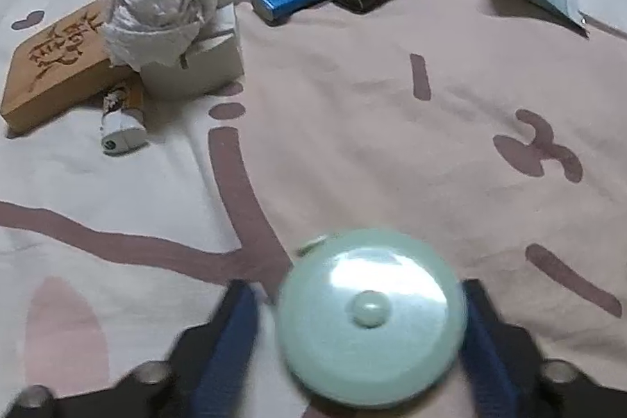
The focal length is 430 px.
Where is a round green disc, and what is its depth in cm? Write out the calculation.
Location: (373, 312)
Edge pixels: (276, 318), (465, 318)
Span in pixels = 465 - 276 = 189 px
Actual span ≈ 4.8 cm
Distance = focal length × actual span / span in pixels = 430 × 4.8 / 189 = 10.9 cm
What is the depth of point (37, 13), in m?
0.22
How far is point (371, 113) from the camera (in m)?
0.16
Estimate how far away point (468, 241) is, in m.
0.13
